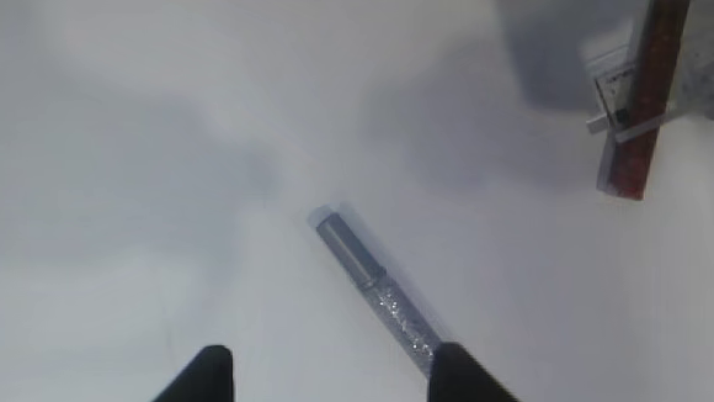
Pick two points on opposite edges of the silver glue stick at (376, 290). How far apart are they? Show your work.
True size ≈ 1.5 cm
Opposite edges: (365, 299), (393, 277)
Apparent size = √((393 - 365)² + (299 - 277)²) = 36 px
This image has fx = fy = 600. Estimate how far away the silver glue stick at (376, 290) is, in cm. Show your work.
Distance = focal length × true size / apparent size = 600 × 1.5 / 36 = 25.0 cm
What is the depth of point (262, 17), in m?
0.249
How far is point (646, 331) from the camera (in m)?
0.270
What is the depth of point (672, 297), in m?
0.270
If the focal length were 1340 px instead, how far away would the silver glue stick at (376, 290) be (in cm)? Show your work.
Distance = focal length × true size / apparent size = 1340 × 1.5 / 36 = 55.8 cm
